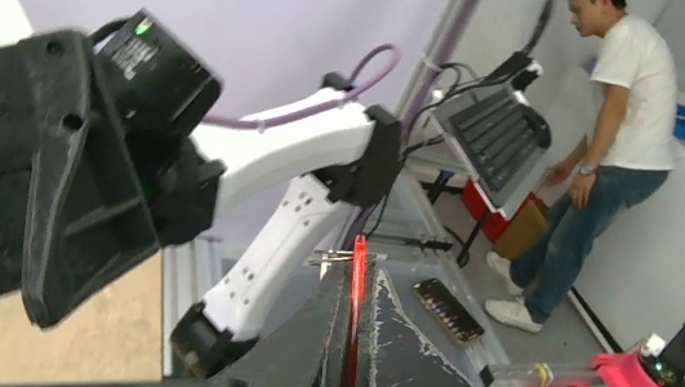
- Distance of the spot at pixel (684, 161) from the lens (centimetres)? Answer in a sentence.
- It's roughly 231.3 cm from the lens.
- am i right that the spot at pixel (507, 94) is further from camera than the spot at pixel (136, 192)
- yes
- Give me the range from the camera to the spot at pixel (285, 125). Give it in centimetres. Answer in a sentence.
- Its depth is about 48.0 cm.
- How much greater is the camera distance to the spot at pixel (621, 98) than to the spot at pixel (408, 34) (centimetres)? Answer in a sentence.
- My estimate is 123.7 cm.
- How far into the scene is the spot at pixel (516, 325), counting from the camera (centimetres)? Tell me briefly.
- Close to 239.9 cm.
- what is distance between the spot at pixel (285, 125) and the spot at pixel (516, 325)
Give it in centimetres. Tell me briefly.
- About 218.4 cm, straight-line.
